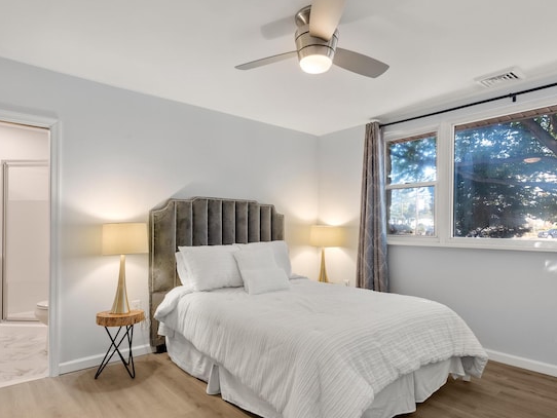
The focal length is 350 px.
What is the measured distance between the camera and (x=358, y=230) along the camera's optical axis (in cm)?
458

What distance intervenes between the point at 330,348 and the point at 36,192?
4.50 meters

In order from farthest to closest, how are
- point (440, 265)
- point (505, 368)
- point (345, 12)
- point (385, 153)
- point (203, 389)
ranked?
1. point (385, 153)
2. point (440, 265)
3. point (505, 368)
4. point (203, 389)
5. point (345, 12)

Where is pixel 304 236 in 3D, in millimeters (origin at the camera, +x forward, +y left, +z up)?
(4969, -369, -396)

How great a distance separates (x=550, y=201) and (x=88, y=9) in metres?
3.89

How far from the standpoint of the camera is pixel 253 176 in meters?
4.41

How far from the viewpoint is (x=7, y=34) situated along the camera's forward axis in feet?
8.08

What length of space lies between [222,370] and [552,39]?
3.33 m

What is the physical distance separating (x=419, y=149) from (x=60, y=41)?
3618mm

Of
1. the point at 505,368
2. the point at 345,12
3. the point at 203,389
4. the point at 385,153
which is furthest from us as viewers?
the point at 385,153

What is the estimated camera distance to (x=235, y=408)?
7.89ft

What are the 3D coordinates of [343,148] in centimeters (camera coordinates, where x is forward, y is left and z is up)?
(484, -89, 82)

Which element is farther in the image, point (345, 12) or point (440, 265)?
point (440, 265)

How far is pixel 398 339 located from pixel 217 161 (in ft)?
8.99

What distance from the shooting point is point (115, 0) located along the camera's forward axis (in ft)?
6.89

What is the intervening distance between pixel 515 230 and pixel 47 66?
173 inches

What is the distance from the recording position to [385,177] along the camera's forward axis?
4419 mm

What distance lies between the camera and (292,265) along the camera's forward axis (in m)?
4.79

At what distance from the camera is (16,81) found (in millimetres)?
2850

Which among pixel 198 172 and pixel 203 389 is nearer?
pixel 203 389

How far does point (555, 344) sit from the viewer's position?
3.01m

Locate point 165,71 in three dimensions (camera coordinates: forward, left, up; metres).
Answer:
(3.04, 0.96, 1.17)

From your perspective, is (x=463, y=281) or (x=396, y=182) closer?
(x=463, y=281)
